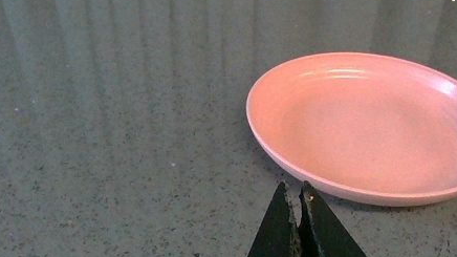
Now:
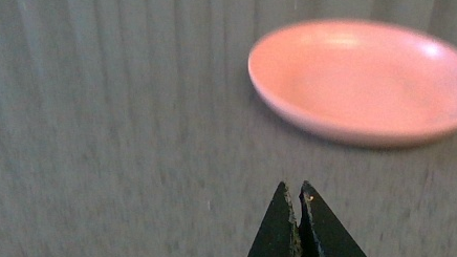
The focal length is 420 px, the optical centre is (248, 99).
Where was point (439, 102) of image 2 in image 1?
[452, 147]
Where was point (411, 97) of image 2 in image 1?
[422, 140]
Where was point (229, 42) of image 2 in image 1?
[226, 71]
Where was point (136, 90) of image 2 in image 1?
[128, 133]
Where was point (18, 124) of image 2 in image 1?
out of view
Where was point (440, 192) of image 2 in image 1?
out of view
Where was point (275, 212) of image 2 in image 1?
on the gripper
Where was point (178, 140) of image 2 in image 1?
[172, 197]
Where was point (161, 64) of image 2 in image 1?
[155, 99]
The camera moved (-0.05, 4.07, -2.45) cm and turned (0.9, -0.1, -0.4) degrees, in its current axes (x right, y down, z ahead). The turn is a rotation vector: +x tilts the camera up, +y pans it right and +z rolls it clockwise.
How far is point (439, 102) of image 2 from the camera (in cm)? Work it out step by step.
In image 1: (452, 147)
Lens distortion: small
Without the rotation = (452, 147) rotated by (-0.9, 0.1, 0.4) degrees = (453, 155)
Disparity in y = 155 - 102 = 53 px
Pixels from centre = 155 - 99 = 56 px
Depth = (focal length * move down - pixels from centre * move ahead) / disparity = (420 * 4.07 - 56 * (-2.45)) / 53 = (1709.4 - (-137.2)) / 53 = 1846.6 / 53 = 34.8 cm
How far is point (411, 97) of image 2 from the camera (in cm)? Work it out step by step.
In image 1: (422, 140)
Lens distortion: small
Without the rotation = (422, 140) rotated by (-0.9, 0.1, 0.4) degrees = (423, 148)
Disparity in y = 148 - 97 = 51 px
Pixels from centre = 148 - 99 = 49 px
Depth = (focal length * move down - pixels from centre * move ahead) / disparity = (420 * 4.07 - 49 * (-2.45)) / 51 = (1709.4 - (-120.05)) / 51 = 1829.45 / 51 = 35.9 cm
